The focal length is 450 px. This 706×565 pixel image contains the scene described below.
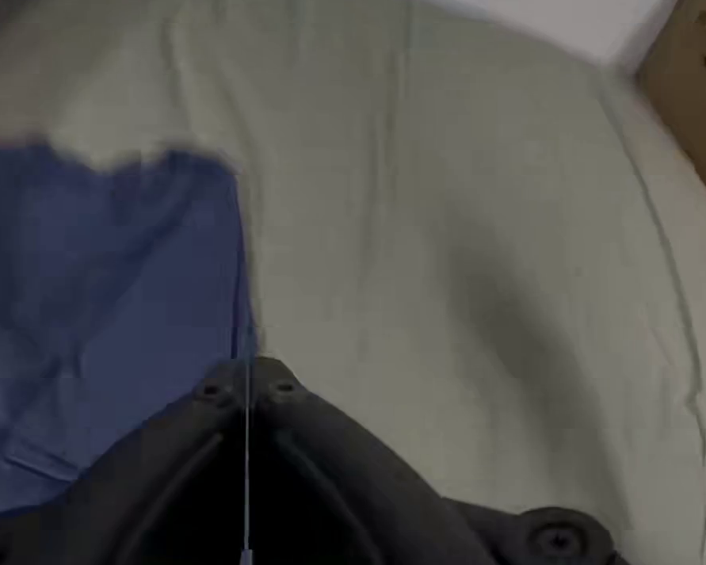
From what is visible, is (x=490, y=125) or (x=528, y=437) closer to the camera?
(x=528, y=437)

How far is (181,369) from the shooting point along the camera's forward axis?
279 mm

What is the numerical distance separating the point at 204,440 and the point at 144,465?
0.014 metres

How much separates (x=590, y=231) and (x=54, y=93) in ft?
2.146

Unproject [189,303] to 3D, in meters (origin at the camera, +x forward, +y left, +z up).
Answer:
(0.303, 0.113, -0.017)

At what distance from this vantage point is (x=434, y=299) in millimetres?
399

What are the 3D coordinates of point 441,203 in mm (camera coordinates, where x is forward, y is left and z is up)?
(465, -94, 79)

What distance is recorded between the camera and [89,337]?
10.17 inches

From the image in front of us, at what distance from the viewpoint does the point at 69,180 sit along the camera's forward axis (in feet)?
0.993

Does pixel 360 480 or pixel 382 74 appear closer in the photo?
pixel 360 480

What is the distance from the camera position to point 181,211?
0.332m

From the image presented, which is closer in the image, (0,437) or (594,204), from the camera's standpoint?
(0,437)

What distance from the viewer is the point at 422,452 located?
1.079 ft

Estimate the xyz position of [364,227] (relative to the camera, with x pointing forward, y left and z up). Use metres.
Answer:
(0.408, -0.011, 0.049)

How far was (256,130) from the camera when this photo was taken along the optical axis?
41.7 cm

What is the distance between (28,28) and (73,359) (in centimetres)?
42.0

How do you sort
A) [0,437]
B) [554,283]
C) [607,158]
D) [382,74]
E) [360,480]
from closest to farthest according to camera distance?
[360,480], [0,437], [554,283], [382,74], [607,158]

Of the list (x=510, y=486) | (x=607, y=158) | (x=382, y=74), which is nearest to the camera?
(x=510, y=486)

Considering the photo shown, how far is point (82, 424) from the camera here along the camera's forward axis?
233mm

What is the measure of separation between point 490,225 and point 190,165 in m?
0.315

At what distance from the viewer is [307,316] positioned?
1.126 feet

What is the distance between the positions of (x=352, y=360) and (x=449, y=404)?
0.089 m

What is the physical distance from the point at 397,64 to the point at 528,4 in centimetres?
64.0
